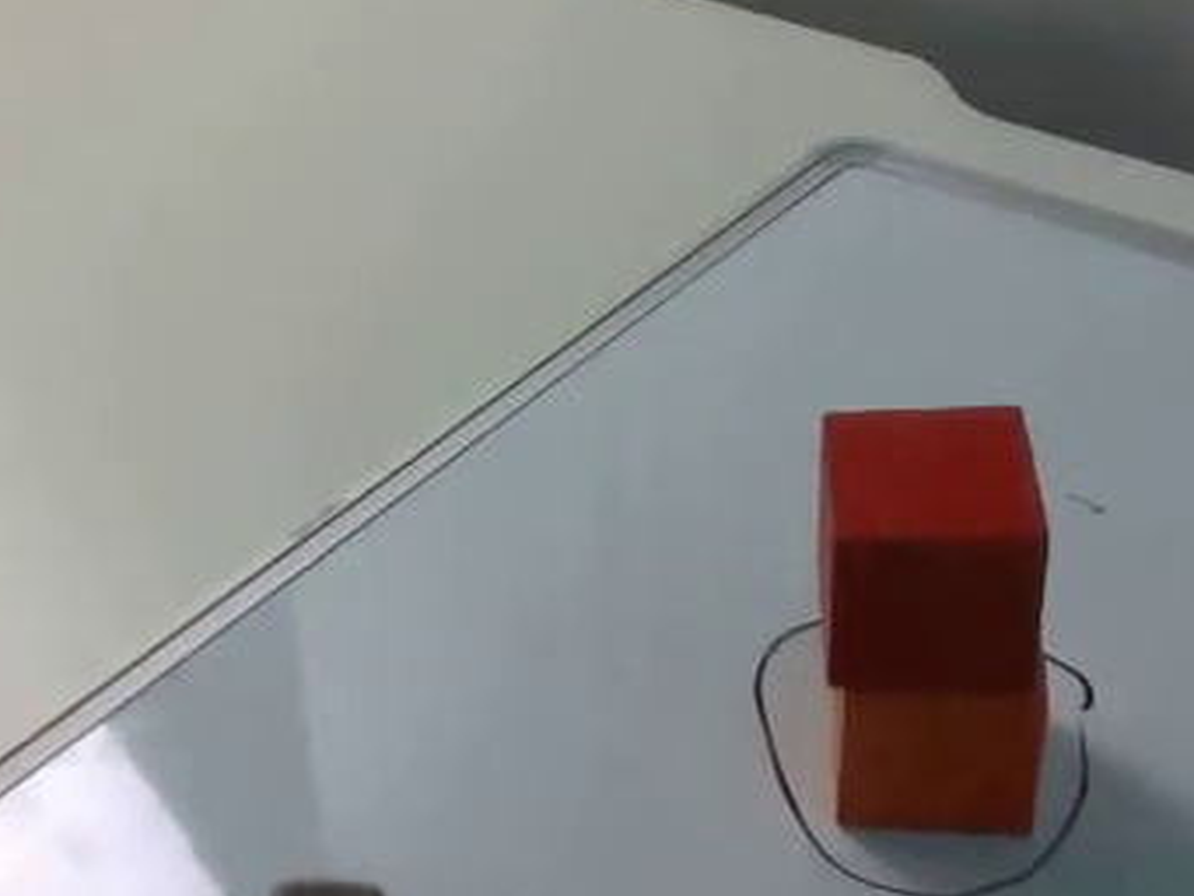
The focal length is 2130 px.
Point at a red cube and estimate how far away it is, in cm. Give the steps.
Position in the image: (936, 526)
Opposite edges: (933, 411), (933, 691)
Span in the image = 691 - 411 = 280 px
Real span ≈ 6.8 cm
Depth = focal length × real span / span in the image = 2130 × 6.8 / 280 = 51.7 cm
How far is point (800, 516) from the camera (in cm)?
65.3
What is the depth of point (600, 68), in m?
0.915
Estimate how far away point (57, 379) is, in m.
0.759
